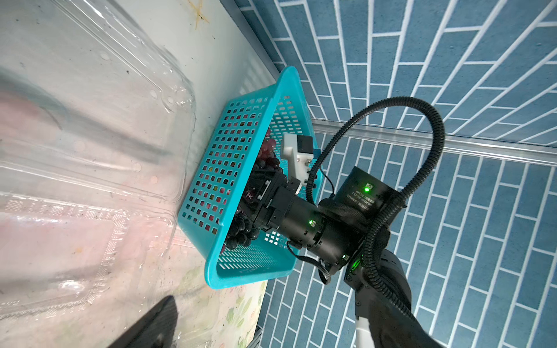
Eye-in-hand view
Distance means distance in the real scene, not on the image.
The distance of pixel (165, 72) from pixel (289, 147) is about 0.163 m.
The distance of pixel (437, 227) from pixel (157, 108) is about 0.678 m.
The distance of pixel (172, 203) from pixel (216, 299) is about 0.254 m.
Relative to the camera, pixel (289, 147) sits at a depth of 0.262 m.
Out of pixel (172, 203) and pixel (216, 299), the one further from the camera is pixel (216, 299).
